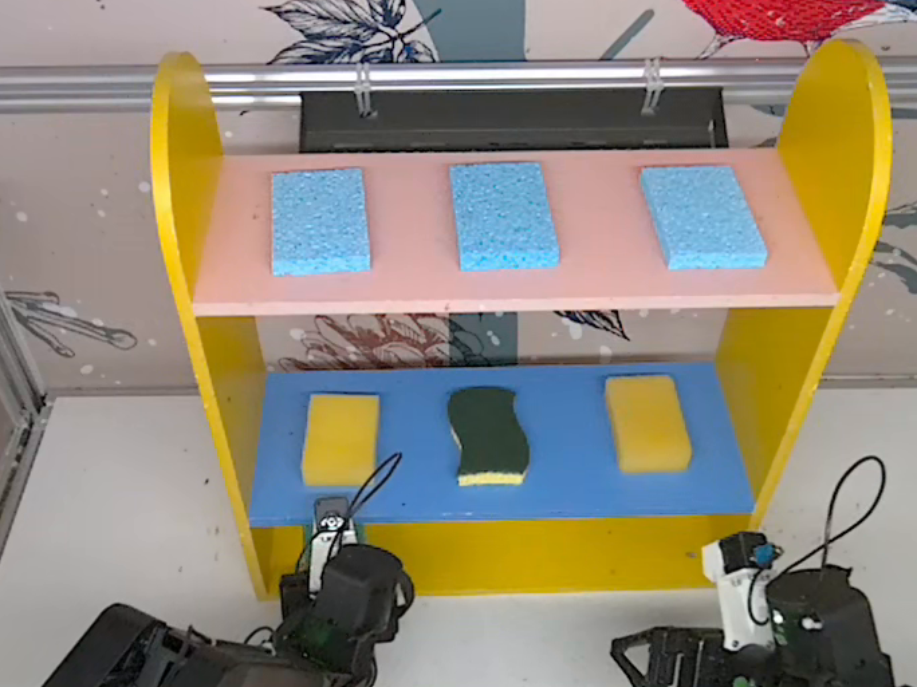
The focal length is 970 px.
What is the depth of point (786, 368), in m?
0.80
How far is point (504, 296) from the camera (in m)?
0.73
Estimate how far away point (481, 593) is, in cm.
102.3
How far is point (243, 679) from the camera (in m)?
0.55
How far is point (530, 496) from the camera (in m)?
0.95
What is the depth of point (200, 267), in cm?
76.1
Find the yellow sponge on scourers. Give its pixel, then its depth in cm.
(650, 427), 97.5 cm
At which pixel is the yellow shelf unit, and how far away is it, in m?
(447, 478), 0.954 m
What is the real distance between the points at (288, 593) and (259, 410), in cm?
20.0
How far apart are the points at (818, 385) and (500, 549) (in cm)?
37.9
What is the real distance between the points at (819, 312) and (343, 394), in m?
0.46
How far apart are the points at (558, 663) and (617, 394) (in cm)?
28.4
